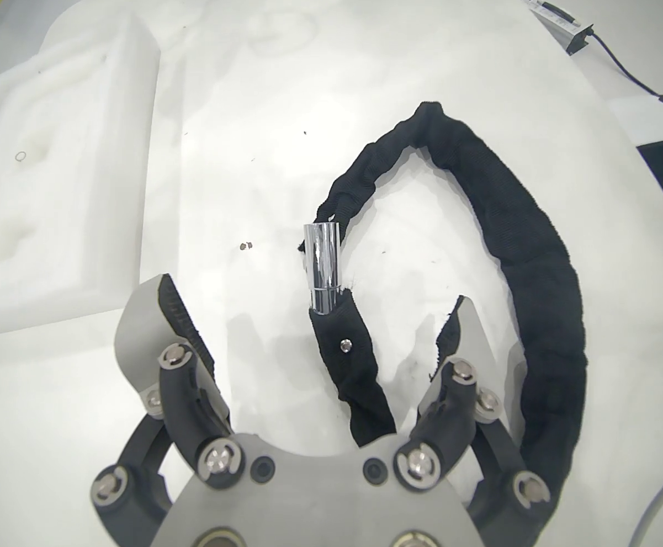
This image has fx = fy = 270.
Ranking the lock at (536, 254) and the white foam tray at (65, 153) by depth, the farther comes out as the white foam tray.
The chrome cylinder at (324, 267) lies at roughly 138 millimetres from the camera.
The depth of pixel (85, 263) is 154 millimetres.
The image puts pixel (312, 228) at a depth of 142 millimetres.
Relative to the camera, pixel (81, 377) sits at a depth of 169 millimetres.
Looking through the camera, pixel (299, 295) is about 169 millimetres away.
